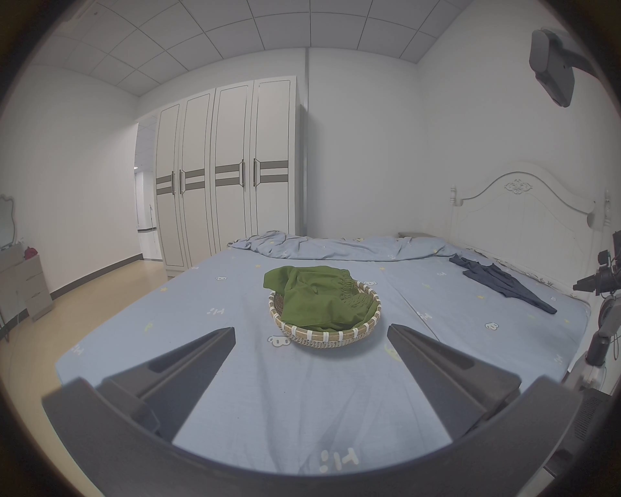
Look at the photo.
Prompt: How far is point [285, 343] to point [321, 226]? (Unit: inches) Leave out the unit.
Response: 66.4

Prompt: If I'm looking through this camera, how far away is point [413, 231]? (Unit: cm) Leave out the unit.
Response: 190.1

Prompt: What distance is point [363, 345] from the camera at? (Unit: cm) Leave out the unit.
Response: 33.0

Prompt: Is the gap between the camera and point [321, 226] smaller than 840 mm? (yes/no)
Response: No.

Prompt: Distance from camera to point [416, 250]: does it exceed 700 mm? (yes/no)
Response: Yes.

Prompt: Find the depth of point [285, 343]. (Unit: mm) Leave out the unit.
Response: 337

